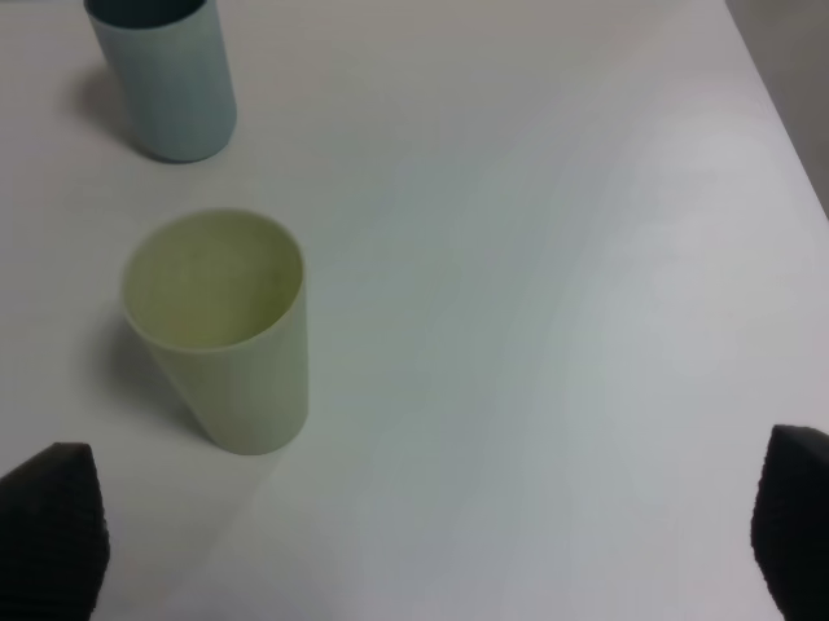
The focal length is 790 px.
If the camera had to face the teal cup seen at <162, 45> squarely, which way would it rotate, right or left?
Left
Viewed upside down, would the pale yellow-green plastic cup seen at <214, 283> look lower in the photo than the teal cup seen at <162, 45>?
No
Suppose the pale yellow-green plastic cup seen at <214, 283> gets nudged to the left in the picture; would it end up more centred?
No
